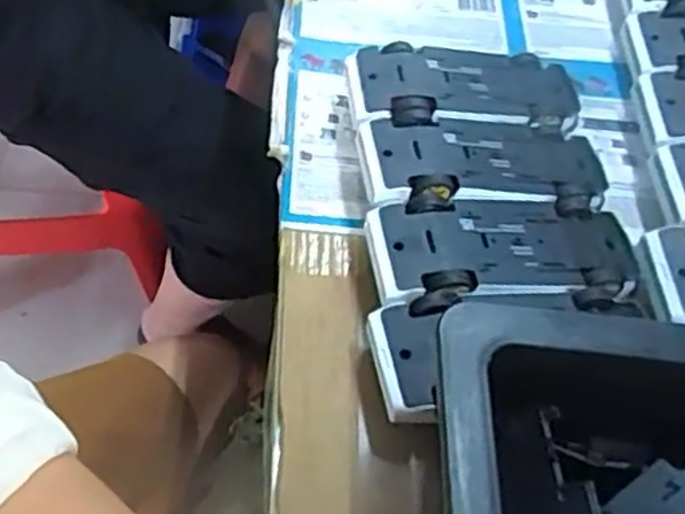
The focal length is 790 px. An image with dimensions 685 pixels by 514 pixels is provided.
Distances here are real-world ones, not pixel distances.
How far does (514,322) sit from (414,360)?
0.066 metres

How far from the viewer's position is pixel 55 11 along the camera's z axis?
0.676 meters

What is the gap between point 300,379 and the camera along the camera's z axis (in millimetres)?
396

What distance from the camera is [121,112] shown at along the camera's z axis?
675 mm

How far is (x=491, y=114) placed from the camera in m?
0.460

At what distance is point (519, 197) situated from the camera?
43.0cm

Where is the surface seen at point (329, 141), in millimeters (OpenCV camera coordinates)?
(-10, -70, 478)

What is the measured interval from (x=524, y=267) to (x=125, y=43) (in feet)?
1.499

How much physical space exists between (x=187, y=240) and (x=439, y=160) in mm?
415

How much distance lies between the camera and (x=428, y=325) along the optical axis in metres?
0.379

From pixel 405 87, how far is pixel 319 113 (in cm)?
6.0

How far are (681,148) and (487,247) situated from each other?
128mm

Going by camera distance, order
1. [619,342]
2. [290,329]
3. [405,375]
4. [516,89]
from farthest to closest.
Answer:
[516,89] > [290,329] > [405,375] > [619,342]

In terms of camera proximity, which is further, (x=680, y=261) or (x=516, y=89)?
(x=516, y=89)

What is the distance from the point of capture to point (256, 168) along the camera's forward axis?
2.195 ft

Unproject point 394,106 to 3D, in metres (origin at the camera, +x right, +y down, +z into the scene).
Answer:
(0.027, -0.084, 0.448)

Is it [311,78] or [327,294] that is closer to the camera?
[327,294]

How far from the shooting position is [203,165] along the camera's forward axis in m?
0.682

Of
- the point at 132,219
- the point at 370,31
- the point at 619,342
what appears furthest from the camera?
the point at 132,219

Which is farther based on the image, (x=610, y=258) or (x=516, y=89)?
(x=516, y=89)

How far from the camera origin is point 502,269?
0.404 meters

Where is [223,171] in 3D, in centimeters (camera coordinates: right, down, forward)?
(-10.4, -7.5, 67.7)

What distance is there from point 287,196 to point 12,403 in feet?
0.673
